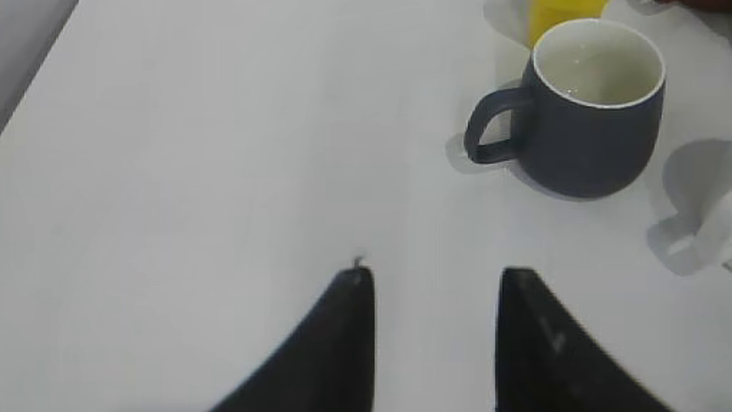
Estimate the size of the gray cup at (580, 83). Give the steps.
Actual span ≈ 10.7 cm
Edges: (542, 185), (604, 20)
Span in pixels = √((604 − 542)² + (185 − 20)²) = 176 px
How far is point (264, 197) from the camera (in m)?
0.44
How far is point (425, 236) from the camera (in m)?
0.42
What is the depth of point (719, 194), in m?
0.40
